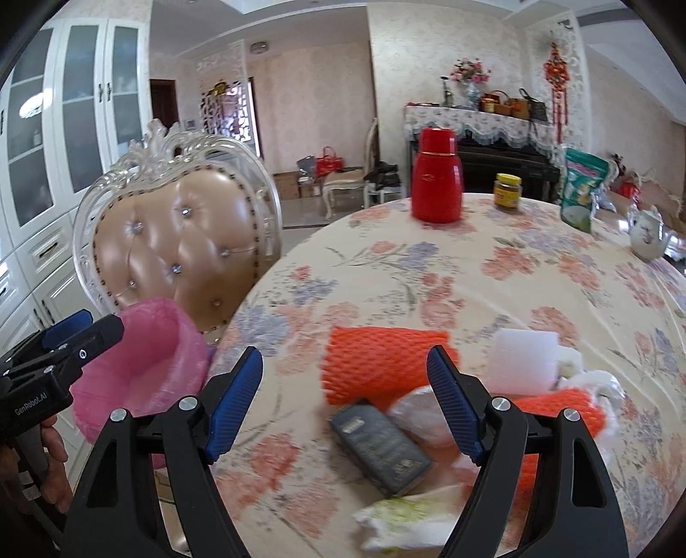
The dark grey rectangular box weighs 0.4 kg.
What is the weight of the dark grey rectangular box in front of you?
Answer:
0.4 kg
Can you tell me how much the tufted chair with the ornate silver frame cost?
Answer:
I can't tell the chair's price from this photo.
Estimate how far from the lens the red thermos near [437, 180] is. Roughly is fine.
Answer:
~57 cm.
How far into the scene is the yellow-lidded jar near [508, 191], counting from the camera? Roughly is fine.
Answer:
~65 cm.
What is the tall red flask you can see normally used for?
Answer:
Keeping drinks hot
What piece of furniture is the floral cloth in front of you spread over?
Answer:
Table
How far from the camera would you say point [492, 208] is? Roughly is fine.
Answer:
~70 cm.
